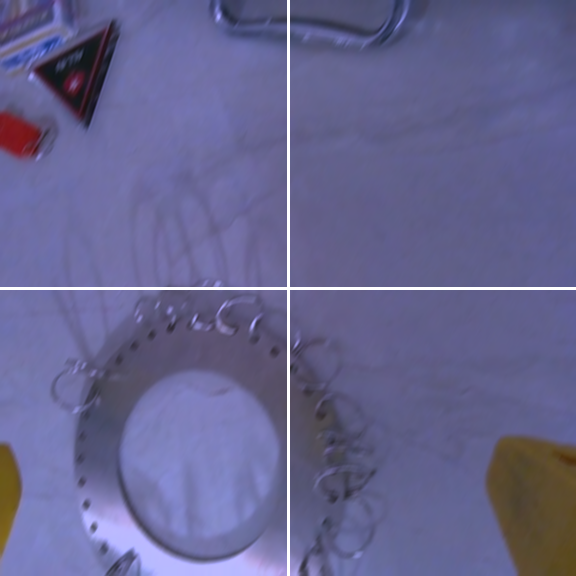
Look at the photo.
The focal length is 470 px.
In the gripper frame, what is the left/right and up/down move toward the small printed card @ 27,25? 5.4 in left, 3.6 in up
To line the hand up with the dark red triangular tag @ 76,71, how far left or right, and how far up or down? 4.1 in left, 2.6 in up
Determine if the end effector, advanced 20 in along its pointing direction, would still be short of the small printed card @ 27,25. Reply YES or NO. NO
